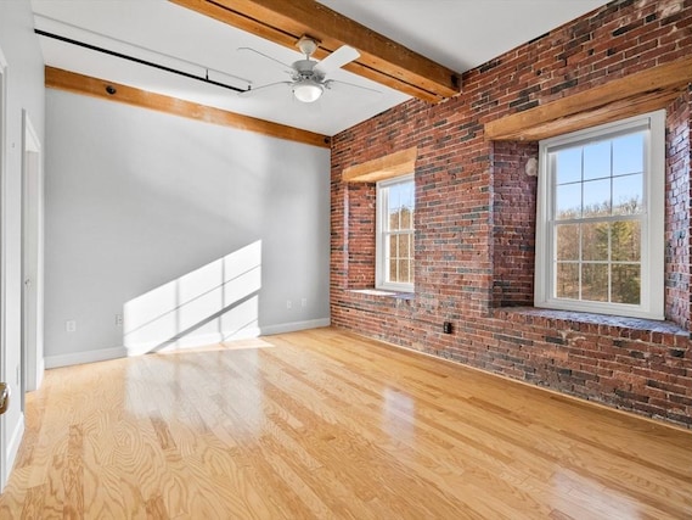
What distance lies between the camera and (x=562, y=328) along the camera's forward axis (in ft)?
10.1

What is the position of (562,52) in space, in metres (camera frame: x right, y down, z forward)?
(1.76, -1.69, 3.10)

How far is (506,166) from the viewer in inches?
145

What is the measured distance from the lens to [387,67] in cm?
334

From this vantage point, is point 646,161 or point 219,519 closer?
point 219,519

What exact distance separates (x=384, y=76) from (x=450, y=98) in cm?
85

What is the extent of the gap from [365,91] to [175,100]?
7.21 feet

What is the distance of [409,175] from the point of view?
16.8ft

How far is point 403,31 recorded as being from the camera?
317 cm

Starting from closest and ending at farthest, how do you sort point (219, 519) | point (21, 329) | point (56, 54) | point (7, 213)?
point (219, 519)
point (7, 213)
point (21, 329)
point (56, 54)

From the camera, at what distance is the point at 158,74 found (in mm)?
3716

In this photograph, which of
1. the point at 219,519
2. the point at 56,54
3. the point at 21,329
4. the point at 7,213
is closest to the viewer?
the point at 219,519

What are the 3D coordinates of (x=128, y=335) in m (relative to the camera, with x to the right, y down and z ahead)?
(-2.38, 0.82, 4.02)

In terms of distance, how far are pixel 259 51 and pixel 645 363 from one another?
12.9ft

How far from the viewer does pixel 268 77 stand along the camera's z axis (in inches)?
151

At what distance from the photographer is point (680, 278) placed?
2.72 meters

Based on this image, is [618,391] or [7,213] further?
[618,391]

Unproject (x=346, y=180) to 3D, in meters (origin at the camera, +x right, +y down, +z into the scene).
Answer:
(0.00, -1.16, 5.49)

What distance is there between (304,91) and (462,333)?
8.97 ft

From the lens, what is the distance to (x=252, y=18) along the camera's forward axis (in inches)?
105

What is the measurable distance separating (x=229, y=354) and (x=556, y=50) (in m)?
4.24

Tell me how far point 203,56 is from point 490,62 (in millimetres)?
2689

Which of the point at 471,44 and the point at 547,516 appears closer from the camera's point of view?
the point at 547,516
